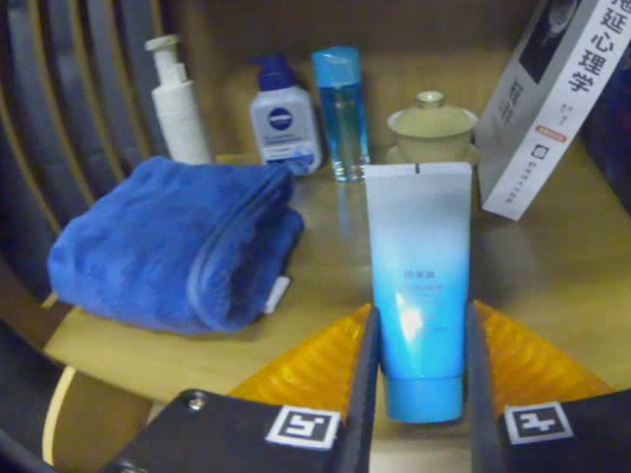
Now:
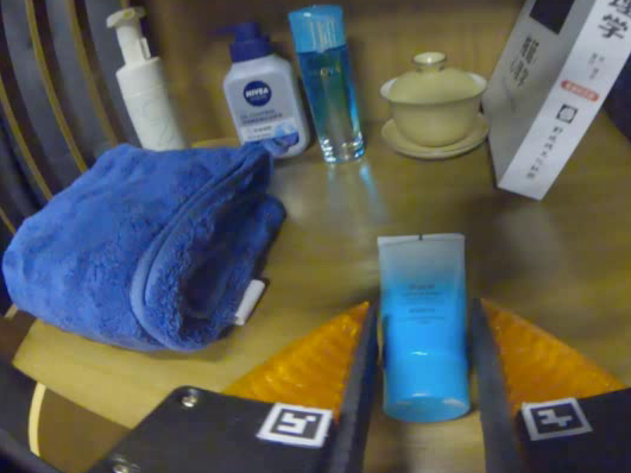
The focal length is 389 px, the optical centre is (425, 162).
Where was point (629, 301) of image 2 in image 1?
[581, 303]
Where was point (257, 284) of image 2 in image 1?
[283, 280]
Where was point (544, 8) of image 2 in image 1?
[531, 56]
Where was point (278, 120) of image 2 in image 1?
[297, 143]
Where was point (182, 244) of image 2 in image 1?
[231, 245]
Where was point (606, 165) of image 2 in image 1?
[576, 193]
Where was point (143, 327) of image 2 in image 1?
[195, 311]
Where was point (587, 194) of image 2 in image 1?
[557, 216]
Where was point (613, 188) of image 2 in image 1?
[581, 212]
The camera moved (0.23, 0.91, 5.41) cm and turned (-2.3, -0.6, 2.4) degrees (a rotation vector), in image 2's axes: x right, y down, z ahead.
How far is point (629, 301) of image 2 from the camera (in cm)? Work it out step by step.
In image 1: (581, 303)
Lens distortion: too large to triangulate
Depth ≈ 16.3 cm
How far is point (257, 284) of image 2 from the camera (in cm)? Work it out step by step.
In image 1: (283, 280)
Lens distortion: too large to triangulate
Depth ≈ 18.7 cm
